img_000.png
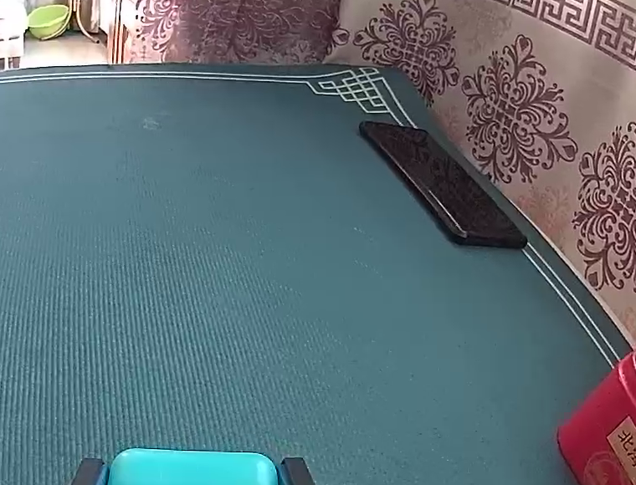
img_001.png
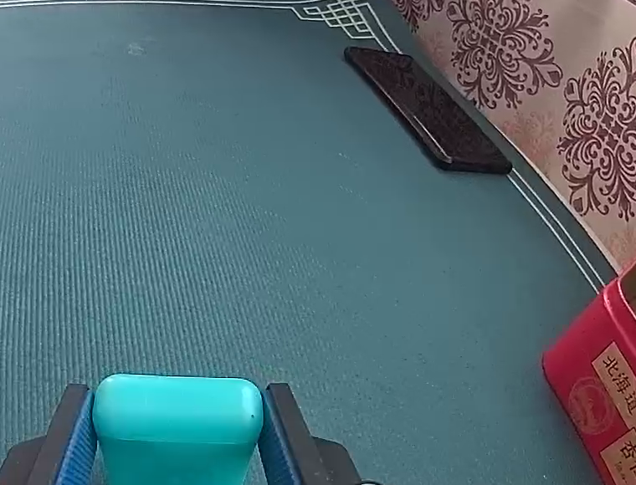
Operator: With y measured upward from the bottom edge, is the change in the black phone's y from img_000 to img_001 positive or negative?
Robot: positive
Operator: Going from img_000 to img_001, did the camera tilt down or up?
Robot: down
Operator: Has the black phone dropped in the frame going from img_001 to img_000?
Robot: yes
